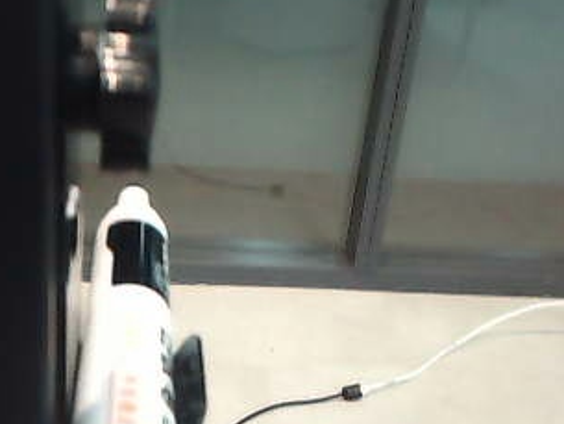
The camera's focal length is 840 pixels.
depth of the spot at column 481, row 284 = 5.9 feet
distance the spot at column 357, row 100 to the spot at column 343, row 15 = 0.5 feet
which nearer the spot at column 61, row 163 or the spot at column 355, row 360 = The spot at column 61, row 163
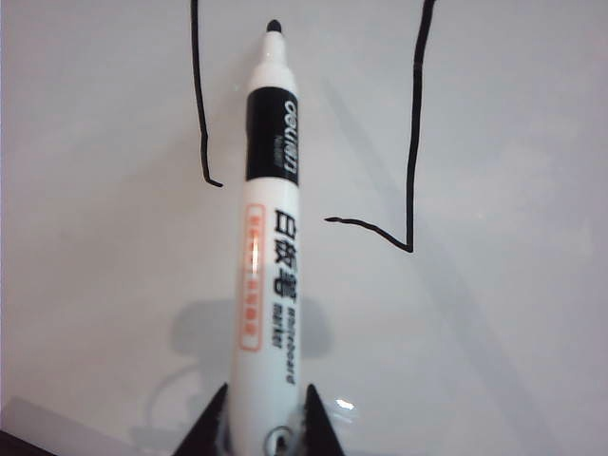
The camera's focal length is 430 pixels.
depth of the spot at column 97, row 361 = 1.1 feet
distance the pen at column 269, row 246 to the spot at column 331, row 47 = 1.2 feet
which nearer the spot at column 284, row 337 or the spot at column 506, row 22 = The spot at column 284, row 337
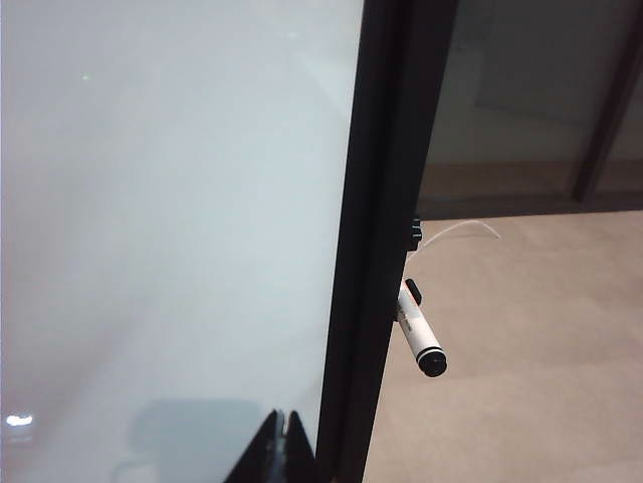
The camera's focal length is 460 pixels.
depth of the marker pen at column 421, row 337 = 0.8 feet
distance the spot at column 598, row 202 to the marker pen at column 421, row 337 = 7.3 feet
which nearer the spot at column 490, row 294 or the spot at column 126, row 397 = The spot at column 126, row 397
